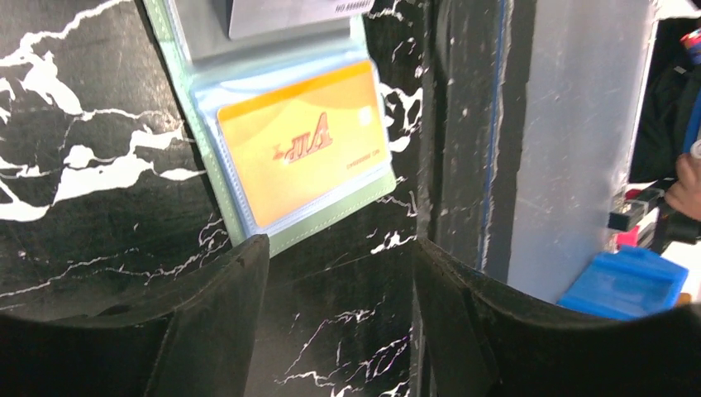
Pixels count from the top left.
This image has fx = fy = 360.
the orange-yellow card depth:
16.9 centimeters
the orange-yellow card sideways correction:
Left: 1.6 centimeters
